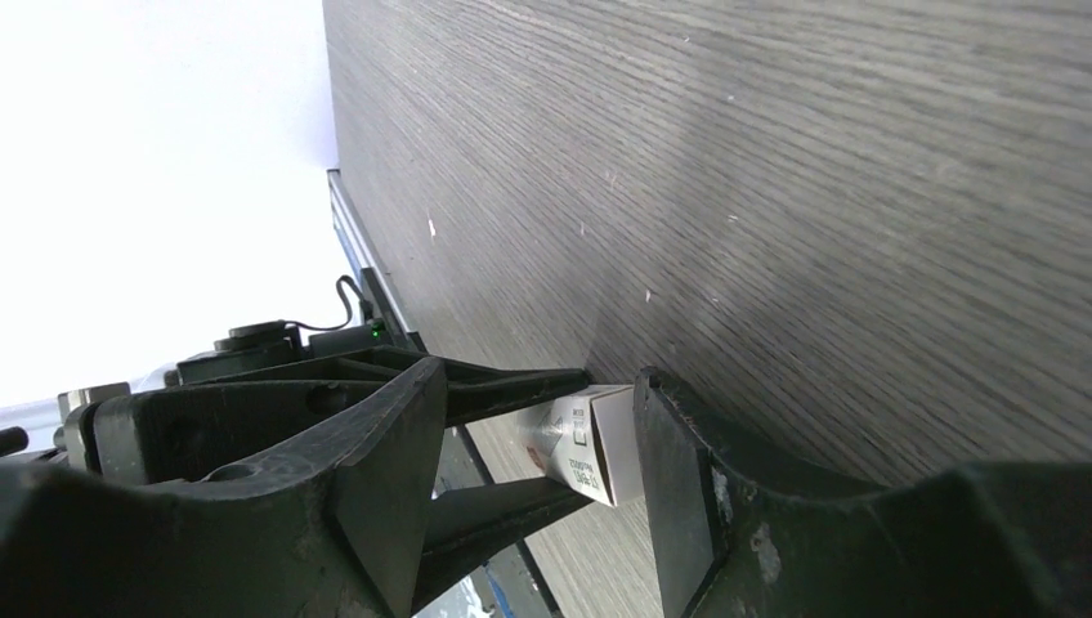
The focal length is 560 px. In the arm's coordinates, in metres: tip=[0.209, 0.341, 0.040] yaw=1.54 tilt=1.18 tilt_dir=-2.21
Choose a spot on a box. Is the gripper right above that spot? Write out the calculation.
Box: pixel (578, 438)
Going straight down, the gripper lands at: (537, 373)
Offset right in the image ≈ 0.003 m
Offset up in the image ≈ -0.022 m
Image right, in the arm's axes = (cos(yaw), sin(yaw)) = (cos(1.54), sin(1.54)) = (0.031, 1.000)
Image up, in the arm's axes = (-sin(yaw), cos(yaw)) = (-1.000, 0.031)
Move = offset right × image right + offset up × image up = 0.003 × (0.031, 1.000) + (-0.022) × (-1.000, 0.031) = (0.022, 0.002) m
Goal = tip + move = (0.209, 0.341) + (0.022, 0.002) = (0.231, 0.343) m
Distance to move = √(0.022² + 0.002²) = 0.022 m
Lined up (within 0.02 m)? 0.022 ≥ 0.02, so no
